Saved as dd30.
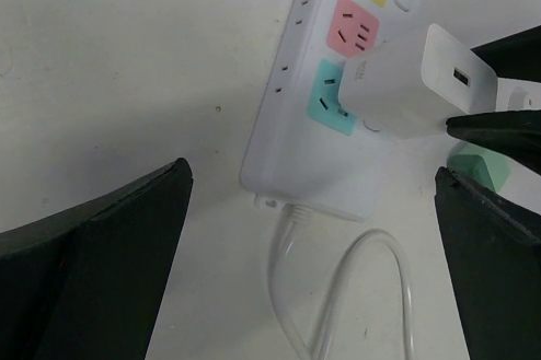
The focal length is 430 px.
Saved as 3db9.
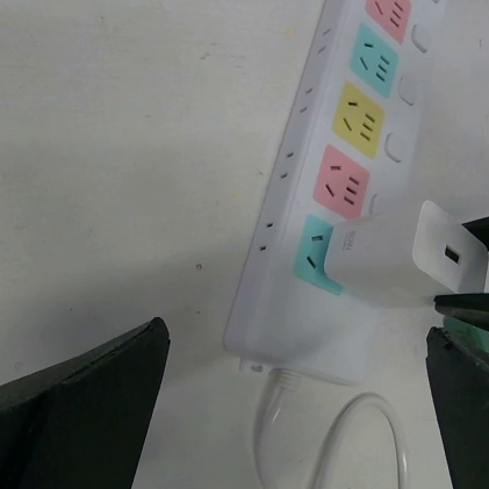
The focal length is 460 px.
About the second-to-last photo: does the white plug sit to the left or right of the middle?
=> Right
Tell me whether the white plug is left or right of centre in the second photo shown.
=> Right
